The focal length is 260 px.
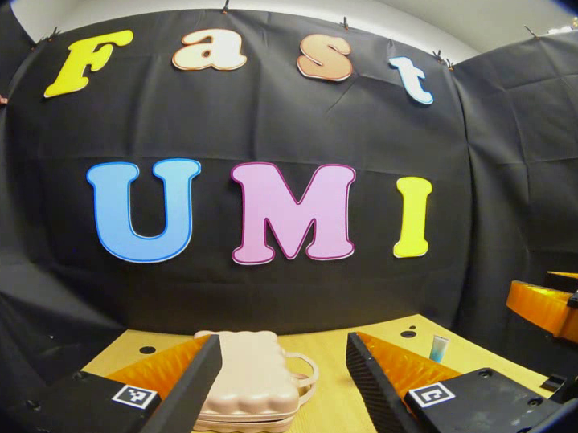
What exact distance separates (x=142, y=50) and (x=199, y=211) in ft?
2.370

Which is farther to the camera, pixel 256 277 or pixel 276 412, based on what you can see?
pixel 256 277

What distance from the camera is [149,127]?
63.9 centimetres

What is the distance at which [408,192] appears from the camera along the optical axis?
810 mm

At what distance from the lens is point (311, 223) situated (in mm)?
733

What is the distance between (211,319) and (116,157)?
0.625 m

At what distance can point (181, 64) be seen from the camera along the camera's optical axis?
2.156 ft

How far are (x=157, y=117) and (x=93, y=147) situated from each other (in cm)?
23.4

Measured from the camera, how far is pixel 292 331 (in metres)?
0.747

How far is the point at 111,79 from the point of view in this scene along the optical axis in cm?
60.3

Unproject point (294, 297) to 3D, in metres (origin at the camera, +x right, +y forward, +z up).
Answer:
(0.018, 0.746, -0.280)

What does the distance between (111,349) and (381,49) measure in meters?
1.574

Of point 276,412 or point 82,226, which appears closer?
point 276,412

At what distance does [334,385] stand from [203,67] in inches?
43.33

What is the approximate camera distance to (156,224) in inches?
25.16

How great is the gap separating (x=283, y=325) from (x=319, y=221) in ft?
1.275

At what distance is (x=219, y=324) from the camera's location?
71.4 centimetres

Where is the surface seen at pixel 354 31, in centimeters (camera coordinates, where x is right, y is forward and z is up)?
(28.2, 78.7, 88.0)

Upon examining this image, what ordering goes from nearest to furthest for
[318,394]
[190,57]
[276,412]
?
1. [276,412]
2. [318,394]
3. [190,57]

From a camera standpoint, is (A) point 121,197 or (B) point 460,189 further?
(B) point 460,189

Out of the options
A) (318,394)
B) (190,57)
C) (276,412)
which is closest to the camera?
(276,412)

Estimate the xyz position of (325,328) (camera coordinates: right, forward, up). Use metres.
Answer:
(0.123, 0.765, -0.419)

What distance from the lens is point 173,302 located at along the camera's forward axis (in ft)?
2.250
